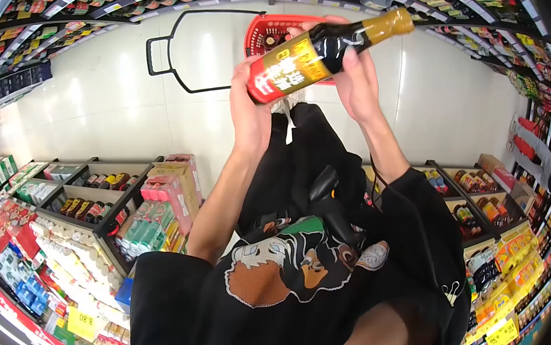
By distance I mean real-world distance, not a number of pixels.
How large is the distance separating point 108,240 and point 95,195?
505 mm

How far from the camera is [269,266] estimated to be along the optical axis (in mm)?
246

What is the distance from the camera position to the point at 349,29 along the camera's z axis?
0.692 ft

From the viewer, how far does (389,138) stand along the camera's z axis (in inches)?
11.65

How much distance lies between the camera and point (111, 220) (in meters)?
0.852

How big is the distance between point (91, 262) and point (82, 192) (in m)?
0.690

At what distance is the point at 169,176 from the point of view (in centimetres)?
113.5

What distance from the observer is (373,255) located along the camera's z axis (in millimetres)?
257

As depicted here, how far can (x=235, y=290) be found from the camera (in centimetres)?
21.4

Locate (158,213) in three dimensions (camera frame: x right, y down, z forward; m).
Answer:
(-0.588, 0.213, 0.969)

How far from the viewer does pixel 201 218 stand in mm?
363

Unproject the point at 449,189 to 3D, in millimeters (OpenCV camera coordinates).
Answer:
(1247, 129, 1156)

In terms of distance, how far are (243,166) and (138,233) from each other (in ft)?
2.818

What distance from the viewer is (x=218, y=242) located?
1.266 feet

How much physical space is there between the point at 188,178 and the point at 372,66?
3.873 feet

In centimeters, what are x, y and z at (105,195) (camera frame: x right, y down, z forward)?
(-111.2, 16.2, 109.4)
